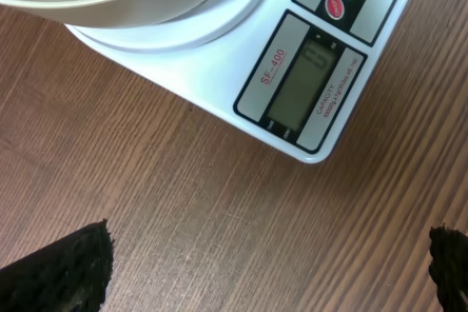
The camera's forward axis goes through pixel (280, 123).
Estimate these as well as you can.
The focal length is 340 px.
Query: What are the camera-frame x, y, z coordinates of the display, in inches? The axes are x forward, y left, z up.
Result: [7.8, -0.3, 0.3]
